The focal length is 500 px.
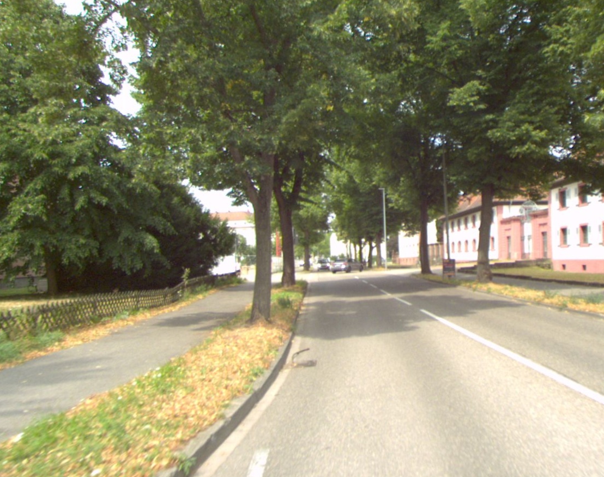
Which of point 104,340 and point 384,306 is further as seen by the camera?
point 384,306

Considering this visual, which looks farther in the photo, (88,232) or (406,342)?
(88,232)

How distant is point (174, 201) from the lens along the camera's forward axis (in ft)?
87.8

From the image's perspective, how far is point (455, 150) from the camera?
27897 millimetres

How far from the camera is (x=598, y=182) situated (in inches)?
769

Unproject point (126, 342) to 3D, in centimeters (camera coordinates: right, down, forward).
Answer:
(-342, 212, 1065)

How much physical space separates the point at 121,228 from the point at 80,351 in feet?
39.4

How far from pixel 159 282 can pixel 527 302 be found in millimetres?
16437

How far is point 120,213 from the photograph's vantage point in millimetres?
22335

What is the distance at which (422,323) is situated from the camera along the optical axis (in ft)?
41.5

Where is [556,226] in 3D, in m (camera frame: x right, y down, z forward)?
(21.17, -0.99, 38.11)

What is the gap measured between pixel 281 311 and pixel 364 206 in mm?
42199

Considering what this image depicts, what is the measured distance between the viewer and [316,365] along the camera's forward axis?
315 inches

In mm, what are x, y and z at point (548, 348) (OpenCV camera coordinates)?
(4671, 2052, 8615)

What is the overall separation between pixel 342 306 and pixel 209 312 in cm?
439

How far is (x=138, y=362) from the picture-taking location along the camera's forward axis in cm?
856

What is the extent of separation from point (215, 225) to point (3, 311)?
1493 centimetres

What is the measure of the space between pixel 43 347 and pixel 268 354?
13.0 feet

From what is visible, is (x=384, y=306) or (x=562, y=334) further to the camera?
(x=384, y=306)

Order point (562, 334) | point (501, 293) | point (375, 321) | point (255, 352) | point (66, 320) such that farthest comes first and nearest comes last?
point (501, 293), point (375, 321), point (66, 320), point (562, 334), point (255, 352)

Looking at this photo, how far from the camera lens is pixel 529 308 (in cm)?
1422

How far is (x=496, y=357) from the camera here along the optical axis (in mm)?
7978

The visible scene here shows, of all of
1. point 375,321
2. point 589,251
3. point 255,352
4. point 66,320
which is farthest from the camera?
point 589,251
